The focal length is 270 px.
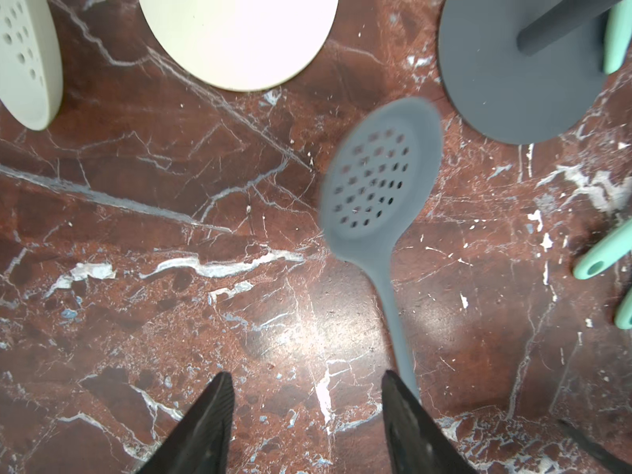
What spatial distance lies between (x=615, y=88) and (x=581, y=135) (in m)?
0.043

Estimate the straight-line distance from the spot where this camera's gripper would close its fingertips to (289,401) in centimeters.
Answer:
15.2

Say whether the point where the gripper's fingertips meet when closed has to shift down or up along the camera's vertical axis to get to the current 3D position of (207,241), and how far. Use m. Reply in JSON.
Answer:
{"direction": "up", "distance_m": 0.047}

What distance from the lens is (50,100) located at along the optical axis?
146 mm

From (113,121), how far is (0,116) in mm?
77

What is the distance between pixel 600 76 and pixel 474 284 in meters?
0.179

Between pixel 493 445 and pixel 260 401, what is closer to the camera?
pixel 260 401

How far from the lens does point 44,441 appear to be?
0.209 m

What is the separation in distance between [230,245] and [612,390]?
14.29 inches

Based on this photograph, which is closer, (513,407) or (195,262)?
(195,262)

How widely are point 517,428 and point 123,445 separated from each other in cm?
34.3

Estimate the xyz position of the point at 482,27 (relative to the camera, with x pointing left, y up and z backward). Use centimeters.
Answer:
(-12.3, 14.6, -20.0)

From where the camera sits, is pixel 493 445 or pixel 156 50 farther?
pixel 493 445

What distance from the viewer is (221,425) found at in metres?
0.082

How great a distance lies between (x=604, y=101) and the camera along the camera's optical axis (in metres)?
0.219

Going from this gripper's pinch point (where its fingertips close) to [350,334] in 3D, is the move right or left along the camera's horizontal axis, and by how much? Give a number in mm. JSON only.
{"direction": "right", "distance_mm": 31}

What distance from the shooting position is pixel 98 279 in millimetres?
199

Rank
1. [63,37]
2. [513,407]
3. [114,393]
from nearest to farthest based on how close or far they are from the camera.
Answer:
[63,37] → [114,393] → [513,407]

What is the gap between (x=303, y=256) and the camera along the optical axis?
211 millimetres

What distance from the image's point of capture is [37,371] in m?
0.203

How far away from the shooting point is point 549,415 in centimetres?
24.7

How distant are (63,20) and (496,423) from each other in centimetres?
45.4

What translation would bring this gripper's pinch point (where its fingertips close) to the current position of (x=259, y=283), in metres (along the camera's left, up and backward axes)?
(0.043, 0.016, -0.115)

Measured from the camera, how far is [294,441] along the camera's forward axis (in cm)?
22.8

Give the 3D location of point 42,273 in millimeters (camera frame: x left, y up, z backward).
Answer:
(206, -26, -195)

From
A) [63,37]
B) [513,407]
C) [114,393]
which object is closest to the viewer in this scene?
[63,37]

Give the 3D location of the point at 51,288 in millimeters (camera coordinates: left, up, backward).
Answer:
(202, -37, -197)
